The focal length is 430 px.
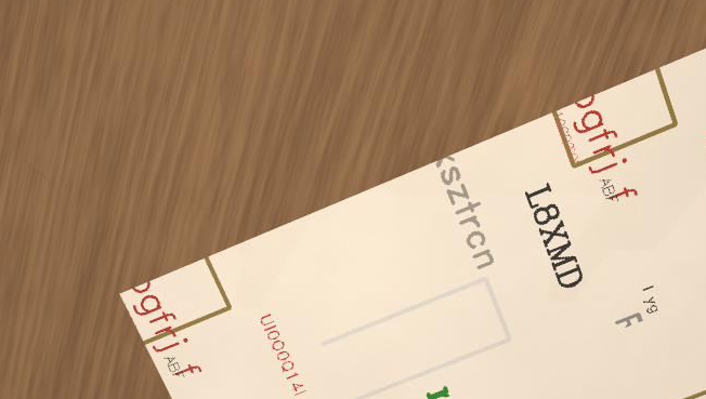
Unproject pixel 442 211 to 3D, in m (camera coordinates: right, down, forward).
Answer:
(0.031, 0.004, 0.149)

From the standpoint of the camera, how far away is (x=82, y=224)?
0.496 feet

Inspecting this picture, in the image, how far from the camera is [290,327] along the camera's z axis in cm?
15.3

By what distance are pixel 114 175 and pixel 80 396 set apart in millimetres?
82

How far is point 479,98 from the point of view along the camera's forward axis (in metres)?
0.15

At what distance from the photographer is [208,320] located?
0.15 m

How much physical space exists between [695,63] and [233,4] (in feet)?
0.50

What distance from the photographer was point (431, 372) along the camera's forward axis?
0.504 ft

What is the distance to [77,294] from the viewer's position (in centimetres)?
15.3

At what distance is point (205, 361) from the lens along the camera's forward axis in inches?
6.08

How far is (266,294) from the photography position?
0.15 meters

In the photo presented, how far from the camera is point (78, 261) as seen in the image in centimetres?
15.2

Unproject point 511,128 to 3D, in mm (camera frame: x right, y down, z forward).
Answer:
(53, -24, 146)

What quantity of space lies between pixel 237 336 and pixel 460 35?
12.8 cm

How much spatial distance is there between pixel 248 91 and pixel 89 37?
0.06 metres

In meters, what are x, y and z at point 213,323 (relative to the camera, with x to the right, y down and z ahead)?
(-0.049, 0.044, 0.153)

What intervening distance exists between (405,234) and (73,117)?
11.9 cm
